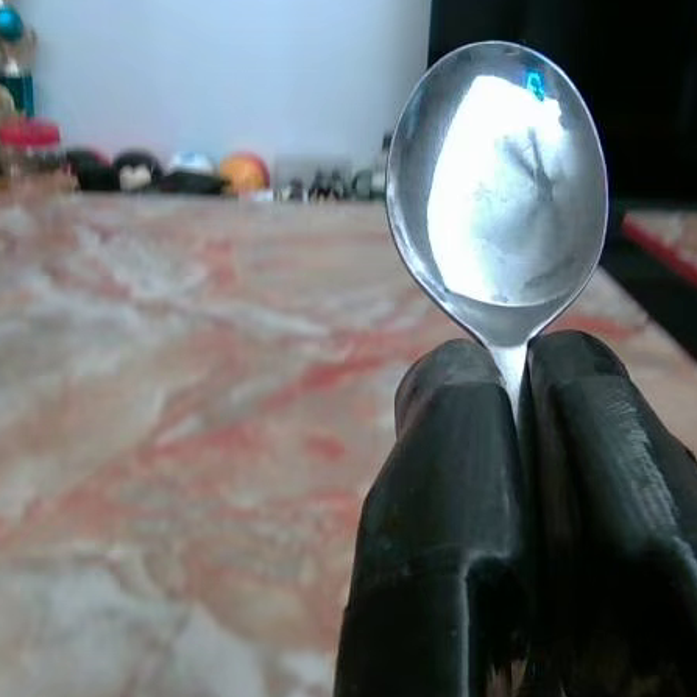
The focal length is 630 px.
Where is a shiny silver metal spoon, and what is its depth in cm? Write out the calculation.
Location: (499, 187)
Endpoints: (414, 89), (584, 284)
Size in the image = √((584 - 414)² + (284 - 89)²) = 259 px
True size ≈ 4.9 cm
Distance = focal length · true size / size in the image = 630 · 4.9 / 259 = 11.9 cm
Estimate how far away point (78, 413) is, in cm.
35.9
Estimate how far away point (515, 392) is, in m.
0.098
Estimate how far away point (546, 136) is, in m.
0.117
